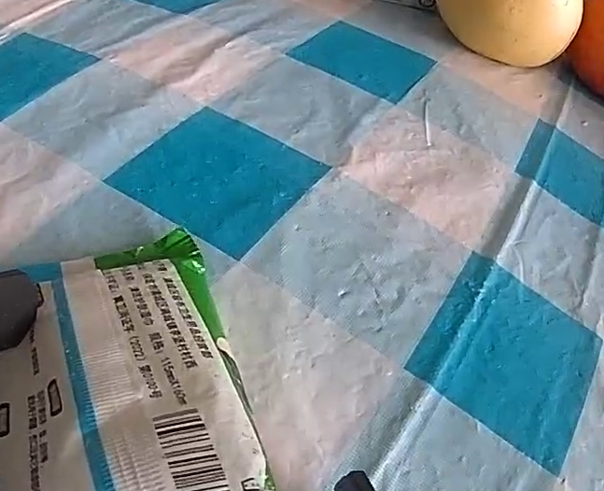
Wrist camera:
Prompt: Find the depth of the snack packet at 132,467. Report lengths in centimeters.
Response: 9.4 centimetres

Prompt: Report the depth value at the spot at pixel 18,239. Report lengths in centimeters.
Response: 15.9 centimetres

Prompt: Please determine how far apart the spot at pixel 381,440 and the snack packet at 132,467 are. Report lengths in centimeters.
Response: 6.8 centimetres

